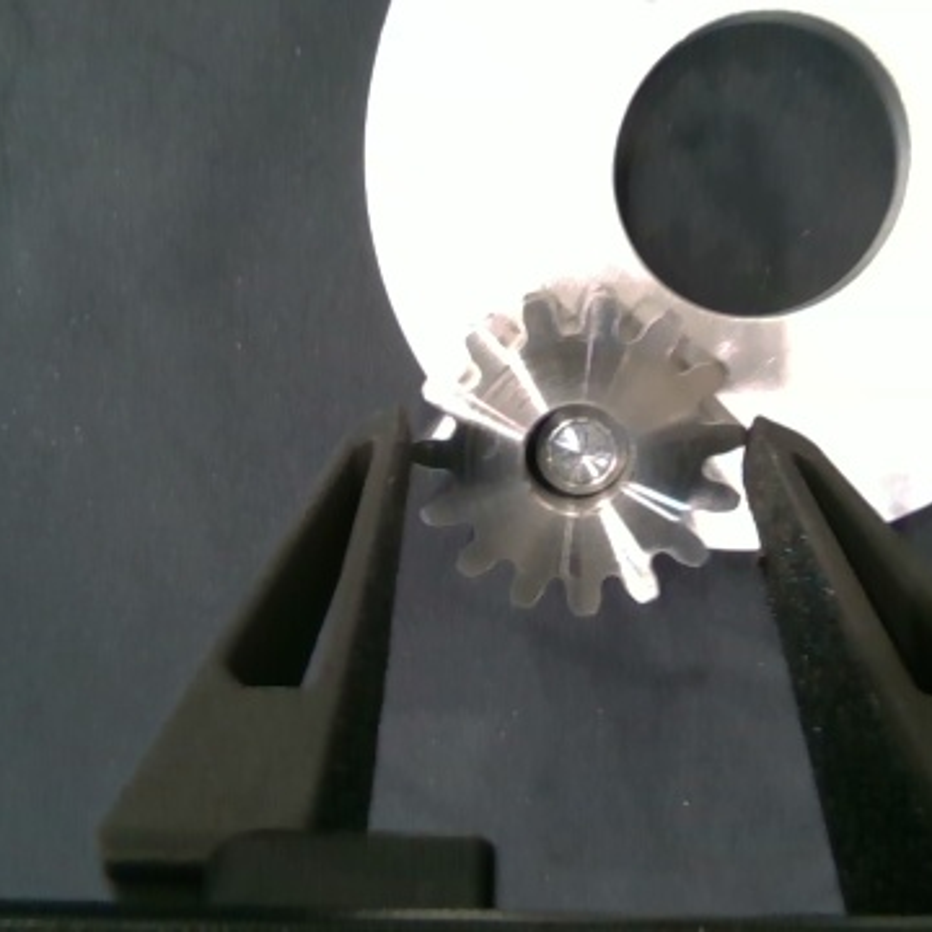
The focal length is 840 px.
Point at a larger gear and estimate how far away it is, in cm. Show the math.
Position in the image: (581, 472)
Edges: (582, 293), (582, 612)
Size in the image = 612 - 293 = 319 px
True size ≈ 4.7 cm
Distance = focal length · true size / size in the image = 840 · 4.7 / 319 = 12.4 cm
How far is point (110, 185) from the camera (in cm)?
15.5
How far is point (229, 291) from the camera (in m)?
0.159
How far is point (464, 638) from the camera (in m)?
0.174
